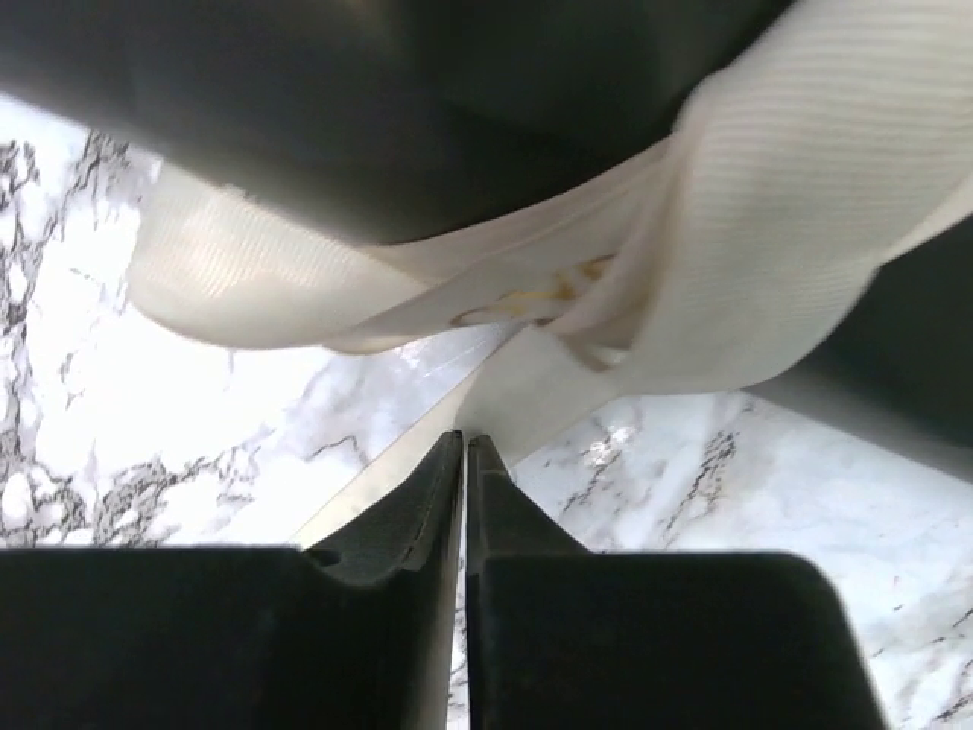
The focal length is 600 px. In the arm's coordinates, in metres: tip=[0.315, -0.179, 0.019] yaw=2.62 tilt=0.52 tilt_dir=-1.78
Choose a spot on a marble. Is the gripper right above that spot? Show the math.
Marble: pixel (146, 437)
Spot straight below the gripper: (469, 437)
Error right in the image: about -0.095 m
Error up in the image: about -0.007 m
Image right, in the arm's axes = (cos(yaw), sin(yaw)) = (cos(2.62), sin(2.62)) = (-0.867, 0.498)
Image up, in the arm's axes = (-sin(yaw), cos(yaw)) = (-0.498, -0.867)
Move = error right * image right + error up * image up = -0.095 * (-0.867, 0.498) + (-0.007) * (-0.498, -0.867) = (0.086, -0.041) m
Target = tip + move = (0.315, -0.179) + (0.086, -0.041) = (0.401, -0.220) m
Length of the move = sqrt(0.086^2 + (-0.041)^2) = 0.095 m
Lined up (within 0.02 m)? 0.095 >= 0.02, so no
